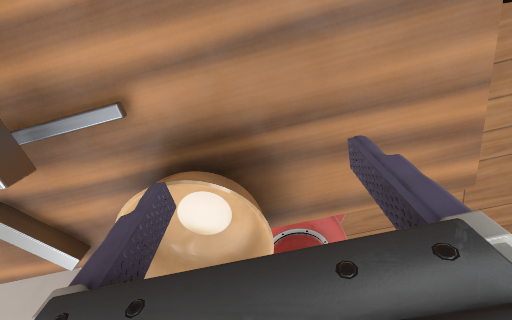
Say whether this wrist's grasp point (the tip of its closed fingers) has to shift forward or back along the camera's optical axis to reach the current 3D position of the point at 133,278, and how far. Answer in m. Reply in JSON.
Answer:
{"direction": "back", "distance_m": 0.047}

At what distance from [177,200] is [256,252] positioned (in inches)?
3.34

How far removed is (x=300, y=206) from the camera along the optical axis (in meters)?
0.242

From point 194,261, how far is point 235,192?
112 mm

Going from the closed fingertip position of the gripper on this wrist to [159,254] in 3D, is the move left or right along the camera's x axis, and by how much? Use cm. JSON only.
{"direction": "left", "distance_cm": 8.9}

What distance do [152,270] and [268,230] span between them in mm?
114

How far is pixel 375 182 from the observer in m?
0.113

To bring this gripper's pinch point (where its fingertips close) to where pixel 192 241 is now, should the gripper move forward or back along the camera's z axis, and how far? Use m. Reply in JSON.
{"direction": "forward", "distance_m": 0.093}

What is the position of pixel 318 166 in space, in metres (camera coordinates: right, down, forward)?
(0.056, 0.006, 0.223)

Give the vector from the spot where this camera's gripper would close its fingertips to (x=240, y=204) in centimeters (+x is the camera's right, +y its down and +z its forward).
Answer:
(-1.4, 3.1, 7.2)

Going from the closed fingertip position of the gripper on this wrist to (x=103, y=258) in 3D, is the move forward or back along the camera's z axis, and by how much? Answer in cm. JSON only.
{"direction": "back", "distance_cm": 5.3}

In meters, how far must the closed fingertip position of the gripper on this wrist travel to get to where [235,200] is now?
0.078

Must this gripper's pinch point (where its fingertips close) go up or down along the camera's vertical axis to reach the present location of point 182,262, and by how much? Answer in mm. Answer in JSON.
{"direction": "down", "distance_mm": 89}

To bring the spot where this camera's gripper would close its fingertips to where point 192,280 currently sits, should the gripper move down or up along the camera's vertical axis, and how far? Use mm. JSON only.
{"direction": "down", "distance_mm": 22}

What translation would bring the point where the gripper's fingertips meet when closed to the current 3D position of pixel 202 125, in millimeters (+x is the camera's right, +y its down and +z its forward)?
(-44, -37, 53)

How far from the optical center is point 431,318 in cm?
4.3

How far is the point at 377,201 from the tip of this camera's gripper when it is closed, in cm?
6.8

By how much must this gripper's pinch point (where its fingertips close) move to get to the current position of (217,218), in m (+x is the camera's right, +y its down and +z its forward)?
(-0.037, 0.047, 0.086)

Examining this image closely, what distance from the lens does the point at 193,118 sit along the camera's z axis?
0.203m

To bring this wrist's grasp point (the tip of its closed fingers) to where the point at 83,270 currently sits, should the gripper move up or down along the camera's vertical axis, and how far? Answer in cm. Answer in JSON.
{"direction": "down", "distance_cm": 3.4}
